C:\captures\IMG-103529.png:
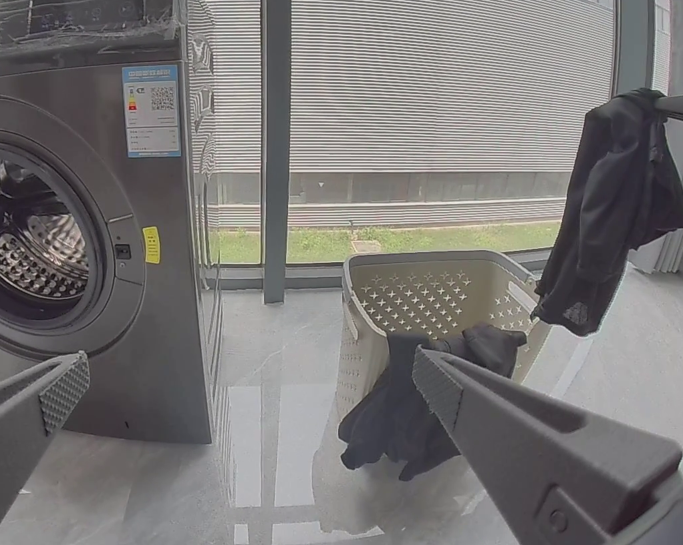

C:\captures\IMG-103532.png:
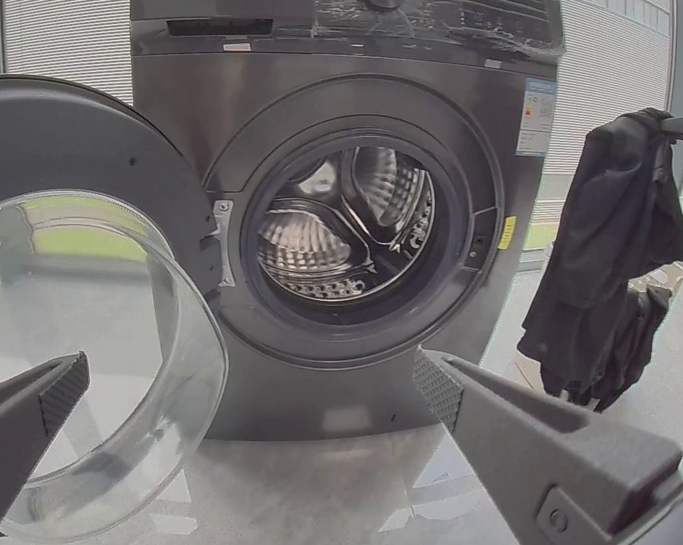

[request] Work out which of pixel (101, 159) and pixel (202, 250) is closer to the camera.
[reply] Pixel (101, 159).
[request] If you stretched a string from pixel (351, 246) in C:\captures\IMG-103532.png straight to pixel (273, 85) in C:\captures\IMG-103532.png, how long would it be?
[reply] Approx. 0.515 m.
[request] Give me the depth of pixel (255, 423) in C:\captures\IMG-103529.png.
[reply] Approx. 0.753 m.
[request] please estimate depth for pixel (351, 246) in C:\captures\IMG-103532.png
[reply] Approx. 0.834 m.
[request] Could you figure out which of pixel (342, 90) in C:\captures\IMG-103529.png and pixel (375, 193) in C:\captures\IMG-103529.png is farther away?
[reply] Pixel (375, 193) in C:\captures\IMG-103529.png.
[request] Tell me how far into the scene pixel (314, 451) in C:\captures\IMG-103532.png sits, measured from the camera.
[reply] Approx. 0.713 m.
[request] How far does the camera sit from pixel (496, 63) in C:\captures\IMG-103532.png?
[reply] Approx. 0.398 m.
